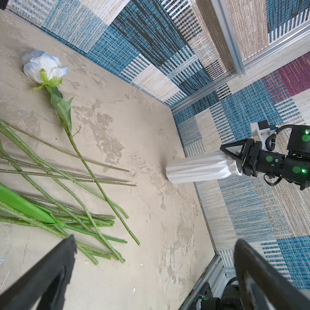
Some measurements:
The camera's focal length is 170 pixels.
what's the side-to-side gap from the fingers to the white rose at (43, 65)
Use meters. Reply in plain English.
The lateral offset of the white rose at (43, 65) from the gripper fingertips is 0.214 meters left.
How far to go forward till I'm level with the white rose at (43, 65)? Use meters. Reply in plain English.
Along the gripper's pointing direction, the white rose at (43, 65) lies ahead of the fingertips by 0.316 meters.
